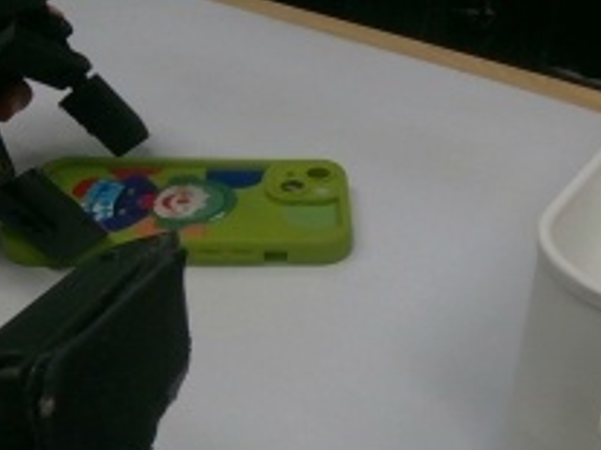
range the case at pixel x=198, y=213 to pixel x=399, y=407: 134 mm.
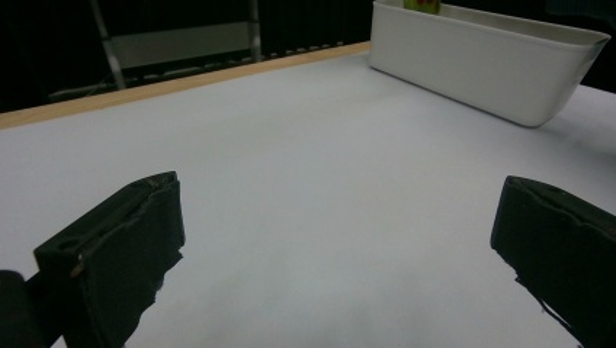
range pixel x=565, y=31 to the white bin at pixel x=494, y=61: 99 mm.
